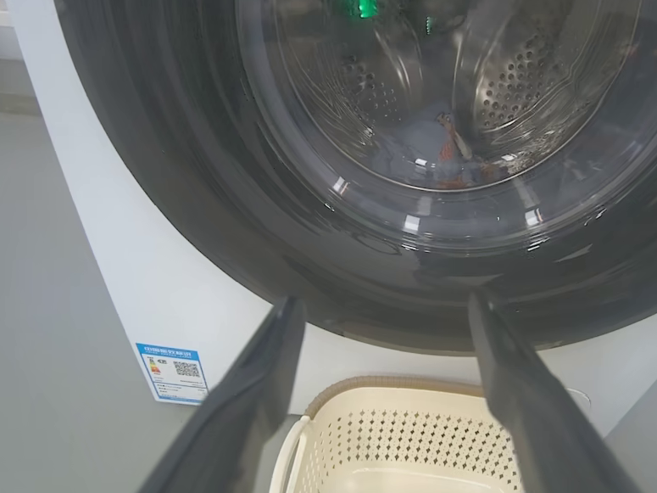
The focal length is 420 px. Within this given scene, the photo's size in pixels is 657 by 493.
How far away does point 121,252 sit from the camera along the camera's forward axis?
1.248ft

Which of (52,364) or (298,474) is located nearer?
(298,474)

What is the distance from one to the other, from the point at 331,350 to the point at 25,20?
13.59 inches

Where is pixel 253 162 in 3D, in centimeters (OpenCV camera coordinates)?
(-5.0, -5.7, 29.2)

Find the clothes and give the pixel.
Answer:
(451, 157)

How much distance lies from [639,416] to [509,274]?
1.383ft

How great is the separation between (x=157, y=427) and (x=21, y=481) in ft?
0.44

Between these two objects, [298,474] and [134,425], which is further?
[134,425]

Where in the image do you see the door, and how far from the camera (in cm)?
(196,213), 30.4 cm

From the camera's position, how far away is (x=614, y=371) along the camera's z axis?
0.39 m

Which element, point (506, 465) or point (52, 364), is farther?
point (52, 364)

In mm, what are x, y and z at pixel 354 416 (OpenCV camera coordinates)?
(29, 177, 438)

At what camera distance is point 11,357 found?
0.61 m

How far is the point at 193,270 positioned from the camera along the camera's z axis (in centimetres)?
38.1

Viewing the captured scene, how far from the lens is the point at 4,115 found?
3.590 ft

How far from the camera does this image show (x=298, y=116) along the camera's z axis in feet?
0.97

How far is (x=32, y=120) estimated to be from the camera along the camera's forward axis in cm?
107.7

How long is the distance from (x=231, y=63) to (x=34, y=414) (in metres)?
0.51

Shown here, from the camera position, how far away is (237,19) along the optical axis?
0.846ft
